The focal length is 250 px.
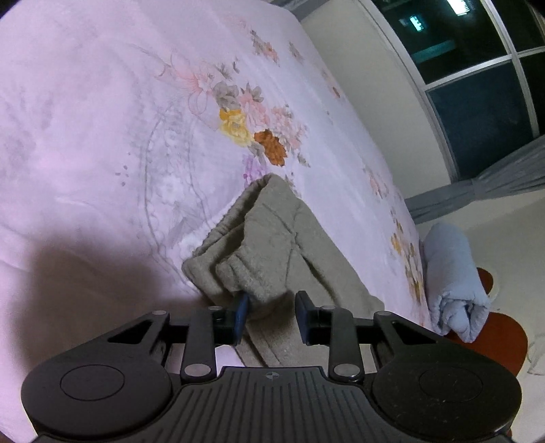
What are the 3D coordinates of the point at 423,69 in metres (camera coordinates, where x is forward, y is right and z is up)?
(1.151, 0.993, 1.082)

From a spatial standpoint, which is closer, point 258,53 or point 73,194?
point 73,194

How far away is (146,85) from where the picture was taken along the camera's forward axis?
0.188 meters

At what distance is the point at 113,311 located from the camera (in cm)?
12.6

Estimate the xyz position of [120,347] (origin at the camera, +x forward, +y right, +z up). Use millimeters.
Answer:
(64, -47, -34)

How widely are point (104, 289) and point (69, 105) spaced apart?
0.135 meters

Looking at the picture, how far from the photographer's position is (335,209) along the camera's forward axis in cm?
42.6

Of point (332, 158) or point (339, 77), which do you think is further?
point (339, 77)

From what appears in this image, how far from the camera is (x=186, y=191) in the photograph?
202 millimetres

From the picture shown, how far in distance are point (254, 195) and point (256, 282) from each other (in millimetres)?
125

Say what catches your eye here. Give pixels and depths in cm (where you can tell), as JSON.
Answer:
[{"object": "soft grey pants", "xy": [273, 234]}, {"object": "floral bedspread", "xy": [102, 120], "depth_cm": 14.6}]

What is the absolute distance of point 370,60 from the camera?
1.213m

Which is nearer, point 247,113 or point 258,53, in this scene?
point 247,113

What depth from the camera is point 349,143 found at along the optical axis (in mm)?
674

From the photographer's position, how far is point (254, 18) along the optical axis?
1.560 feet

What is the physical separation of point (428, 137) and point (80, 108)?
1.870 metres

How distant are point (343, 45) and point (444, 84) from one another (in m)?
0.723

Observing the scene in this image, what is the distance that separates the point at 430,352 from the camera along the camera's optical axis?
62 millimetres
